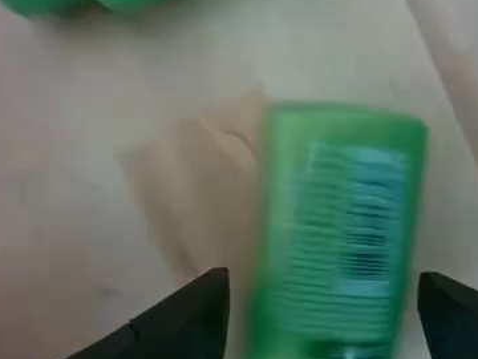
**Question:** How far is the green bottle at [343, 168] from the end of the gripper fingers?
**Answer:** The gap is 1.2 in.

